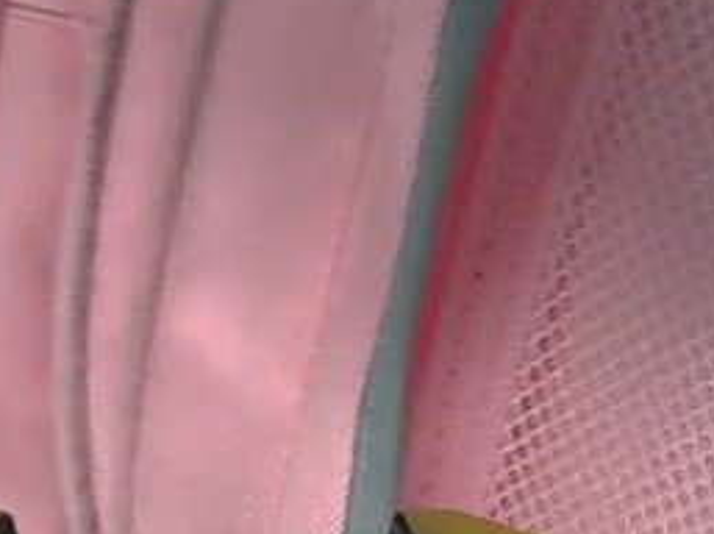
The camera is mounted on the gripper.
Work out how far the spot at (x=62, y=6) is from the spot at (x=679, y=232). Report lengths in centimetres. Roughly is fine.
My estimate is 11 centimetres.
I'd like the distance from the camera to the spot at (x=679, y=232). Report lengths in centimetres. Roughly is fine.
Estimated at 13 centimetres.
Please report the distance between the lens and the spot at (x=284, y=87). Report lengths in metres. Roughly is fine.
Around 0.15 metres.
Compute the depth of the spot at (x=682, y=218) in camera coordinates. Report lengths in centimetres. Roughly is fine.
It's about 13 centimetres away.
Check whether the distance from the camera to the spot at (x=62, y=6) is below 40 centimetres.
Yes.
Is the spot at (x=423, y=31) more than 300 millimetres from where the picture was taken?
No.
